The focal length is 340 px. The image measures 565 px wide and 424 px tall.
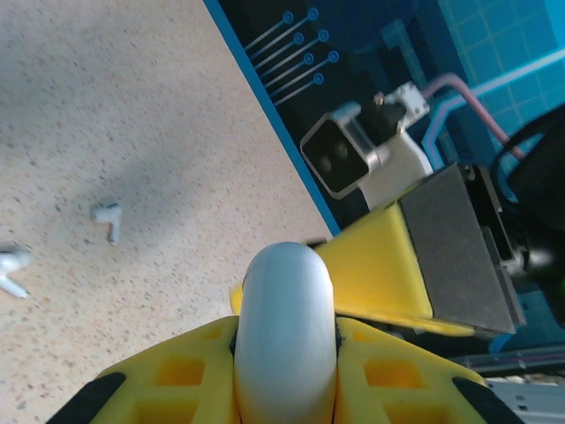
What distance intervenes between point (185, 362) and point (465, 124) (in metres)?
0.589

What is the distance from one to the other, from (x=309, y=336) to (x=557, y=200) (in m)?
0.174

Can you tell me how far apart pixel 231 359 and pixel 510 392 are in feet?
1.538

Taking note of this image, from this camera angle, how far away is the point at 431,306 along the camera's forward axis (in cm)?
10.0

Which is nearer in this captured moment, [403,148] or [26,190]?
[403,148]

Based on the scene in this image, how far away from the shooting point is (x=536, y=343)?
0.660 m

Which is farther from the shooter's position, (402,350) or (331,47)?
(331,47)

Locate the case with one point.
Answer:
(284, 327)

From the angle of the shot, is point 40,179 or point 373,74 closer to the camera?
point 40,179

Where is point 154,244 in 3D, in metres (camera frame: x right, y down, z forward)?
(-0.117, 0.030, 0.312)

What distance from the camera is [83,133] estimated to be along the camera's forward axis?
0.955ft

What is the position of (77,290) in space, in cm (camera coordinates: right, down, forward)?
(-14.8, 5.7, 24.5)

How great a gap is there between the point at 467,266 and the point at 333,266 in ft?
0.140

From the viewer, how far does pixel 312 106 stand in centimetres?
61.6

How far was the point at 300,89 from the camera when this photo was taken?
61.1cm

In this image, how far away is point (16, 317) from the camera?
211mm

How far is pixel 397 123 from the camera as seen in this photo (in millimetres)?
190

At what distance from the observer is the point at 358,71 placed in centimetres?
56.5
